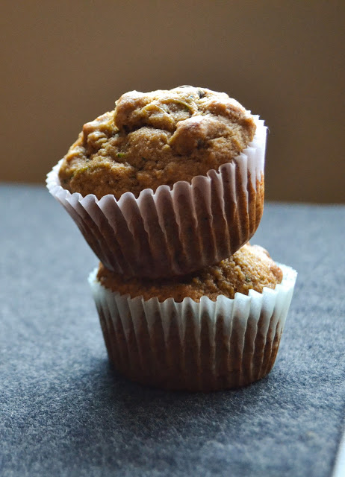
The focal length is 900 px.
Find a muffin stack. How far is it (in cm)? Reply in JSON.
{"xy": [177, 238], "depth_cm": 29.2}
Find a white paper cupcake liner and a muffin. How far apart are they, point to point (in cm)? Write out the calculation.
White paper cupcake liner: at (173, 218), depth ≈ 28.8 cm
Muffin: at (165, 182), depth ≈ 28.4 cm
Difference across the image ≈ 1.2 cm
Depth difference = 28.8 − 28.4 = 0.4 cm
Distance = √(difference across the image² + depth difference²) = √(1.2² + 0.4²) = 1.3 cm
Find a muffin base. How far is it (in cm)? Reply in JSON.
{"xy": [195, 336], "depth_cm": 30.0}
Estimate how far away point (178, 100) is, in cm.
29.7
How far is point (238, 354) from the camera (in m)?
0.303
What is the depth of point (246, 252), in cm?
31.6
